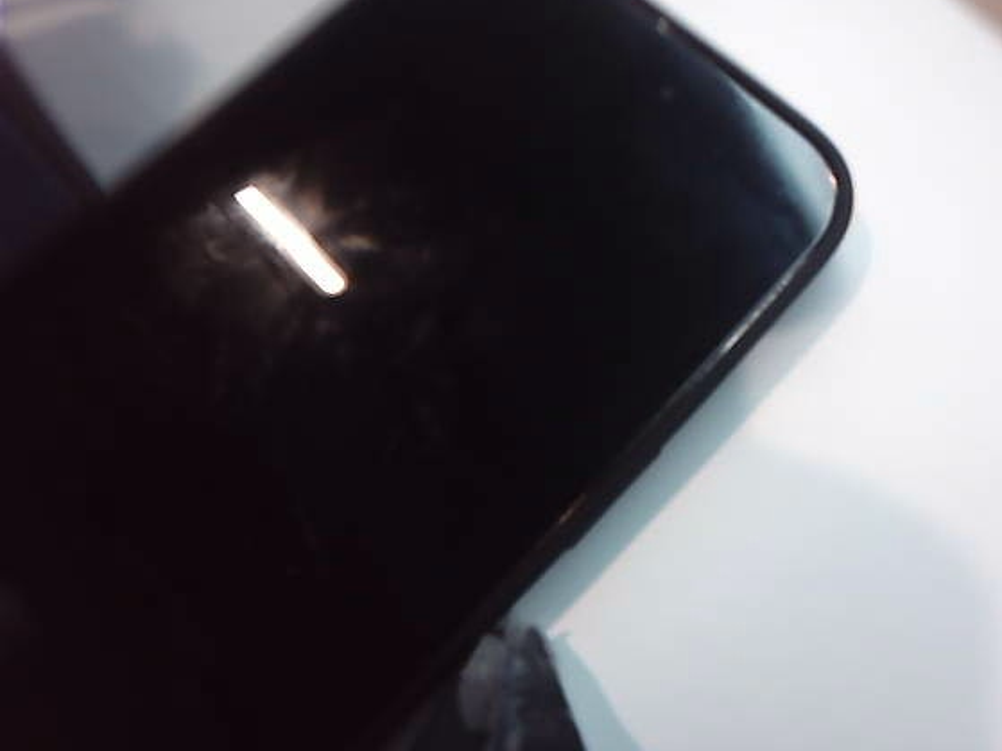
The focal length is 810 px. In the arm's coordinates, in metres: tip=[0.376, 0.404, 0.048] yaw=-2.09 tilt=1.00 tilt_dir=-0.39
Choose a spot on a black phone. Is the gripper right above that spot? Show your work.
Black phone: at (414, 377)
Going straight down, the gripper lands at: (533, 642)
Error right in the image ≈ -0.018 m
Error up in the image ≈ 0.035 m
Image right, in the arm's axes = (cos(yaw), sin(yaw)) = (cos(-2.09), sin(-2.09)) = (-0.496, -0.868)
Image up, in the arm's axes = (-sin(yaw), cos(yaw)) = (0.868, -0.496)
Move = error right × image right + error up × image up = -0.018 × (-0.496, -0.868) + 0.035 × (0.868, -0.496) = (0.039, -0.002) m
New position = tip + move = (0.376, 0.404) + (0.039, -0.002) = (0.415, 0.402) m
Length of the move = √(0.039² + (-0.002)²) = 0.039 m
Lined up (within 0.02 m)? 0.039 ≥ 0.02, so no
